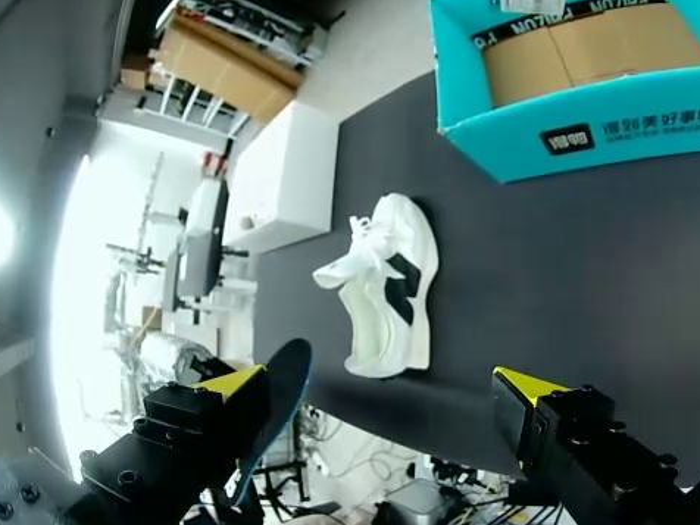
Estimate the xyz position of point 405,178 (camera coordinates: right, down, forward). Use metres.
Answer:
(0.099, -0.153, 0.548)

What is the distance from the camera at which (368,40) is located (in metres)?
2.220

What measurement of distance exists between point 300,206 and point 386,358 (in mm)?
384

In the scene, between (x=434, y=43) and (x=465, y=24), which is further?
(x=465, y=24)

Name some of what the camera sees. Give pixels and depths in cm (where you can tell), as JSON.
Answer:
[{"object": "shoebox", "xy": [602, 138], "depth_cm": 23.1}, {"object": "shoe", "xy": [378, 315]}]

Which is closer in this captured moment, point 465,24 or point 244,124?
point 465,24

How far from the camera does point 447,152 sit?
479mm

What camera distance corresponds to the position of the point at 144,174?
4066 mm

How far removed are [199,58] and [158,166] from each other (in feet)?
5.458

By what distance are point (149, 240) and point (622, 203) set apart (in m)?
4.868

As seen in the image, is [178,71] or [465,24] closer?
[465,24]

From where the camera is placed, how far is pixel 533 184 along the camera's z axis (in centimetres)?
35.7

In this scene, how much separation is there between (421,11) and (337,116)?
112.4 cm

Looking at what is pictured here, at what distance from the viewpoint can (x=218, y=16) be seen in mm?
2258

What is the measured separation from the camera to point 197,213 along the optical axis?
175.4cm

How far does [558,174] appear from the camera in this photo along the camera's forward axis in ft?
1.080

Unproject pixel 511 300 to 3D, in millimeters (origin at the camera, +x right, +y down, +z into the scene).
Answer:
(208, 50, 364)

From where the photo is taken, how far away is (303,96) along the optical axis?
2942 millimetres
